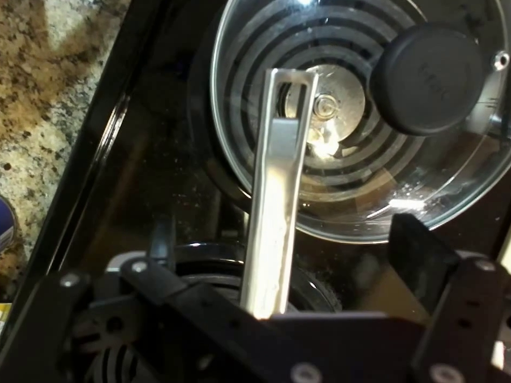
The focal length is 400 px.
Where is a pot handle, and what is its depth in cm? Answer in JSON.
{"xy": [276, 210], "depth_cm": 17.9}
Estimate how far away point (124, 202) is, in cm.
29.7
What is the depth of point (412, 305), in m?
0.33
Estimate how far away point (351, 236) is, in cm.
26.3
